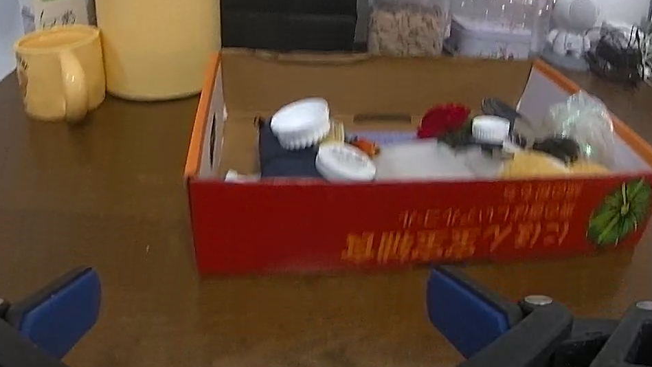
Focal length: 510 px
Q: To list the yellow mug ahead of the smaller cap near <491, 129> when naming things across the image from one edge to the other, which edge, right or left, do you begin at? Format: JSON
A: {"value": "left"}
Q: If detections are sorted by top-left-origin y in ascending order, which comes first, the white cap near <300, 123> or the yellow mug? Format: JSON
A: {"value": "the yellow mug"}
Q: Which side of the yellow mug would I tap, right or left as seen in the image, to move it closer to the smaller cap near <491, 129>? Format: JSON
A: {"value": "left"}
